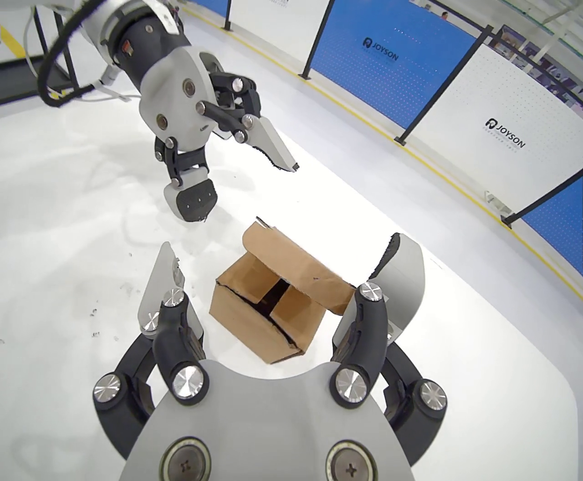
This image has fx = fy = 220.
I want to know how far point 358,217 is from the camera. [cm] 38.7
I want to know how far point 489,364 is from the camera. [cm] 28.9
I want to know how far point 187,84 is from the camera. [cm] 15.6
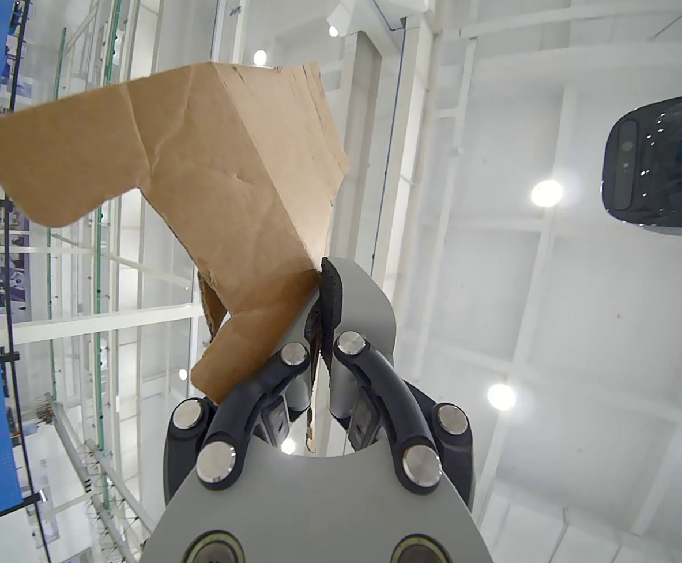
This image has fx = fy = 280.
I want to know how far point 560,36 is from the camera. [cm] 227.2
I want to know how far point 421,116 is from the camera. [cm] 287.5
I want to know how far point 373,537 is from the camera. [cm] 5.0
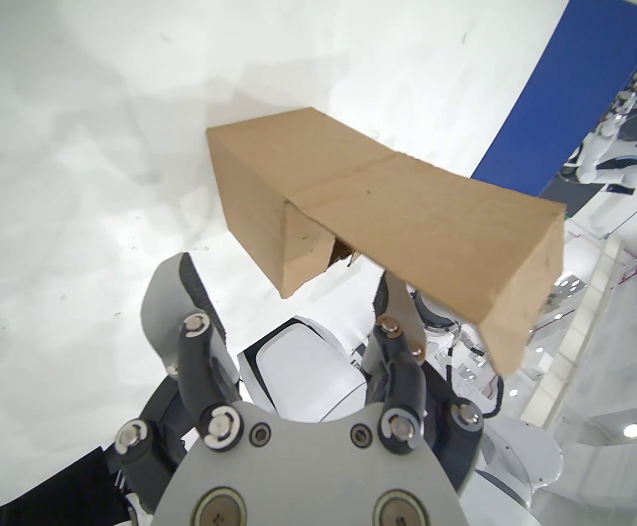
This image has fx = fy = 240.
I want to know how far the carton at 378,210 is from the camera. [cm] 9.7
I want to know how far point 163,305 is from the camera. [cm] 8.8
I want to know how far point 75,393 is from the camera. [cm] 20.0
